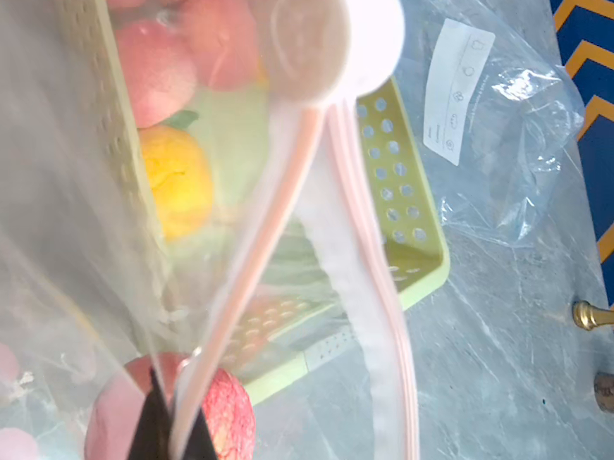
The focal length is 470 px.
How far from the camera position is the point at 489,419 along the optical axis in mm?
533

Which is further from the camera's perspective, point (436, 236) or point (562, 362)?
point (562, 362)

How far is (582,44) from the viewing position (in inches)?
32.74

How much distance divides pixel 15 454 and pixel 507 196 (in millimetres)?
507

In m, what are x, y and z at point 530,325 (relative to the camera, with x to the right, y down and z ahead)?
(0.222, 0.087, 0.609)

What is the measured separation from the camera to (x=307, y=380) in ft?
1.260

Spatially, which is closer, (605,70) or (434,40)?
(434,40)

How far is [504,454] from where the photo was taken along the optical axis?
1.780 feet

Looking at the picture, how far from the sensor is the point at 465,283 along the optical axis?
538 mm

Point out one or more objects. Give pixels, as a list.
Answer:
- round slider (333,39)

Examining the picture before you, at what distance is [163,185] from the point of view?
0.876ft

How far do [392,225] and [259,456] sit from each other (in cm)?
17.5

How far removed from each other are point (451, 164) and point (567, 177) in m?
0.253

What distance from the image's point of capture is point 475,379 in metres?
0.527

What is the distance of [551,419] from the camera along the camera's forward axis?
607mm

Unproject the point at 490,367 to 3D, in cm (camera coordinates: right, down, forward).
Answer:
(16.3, 11.6, 54.7)

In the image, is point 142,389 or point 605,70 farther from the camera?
point 605,70

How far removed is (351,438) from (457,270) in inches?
7.83
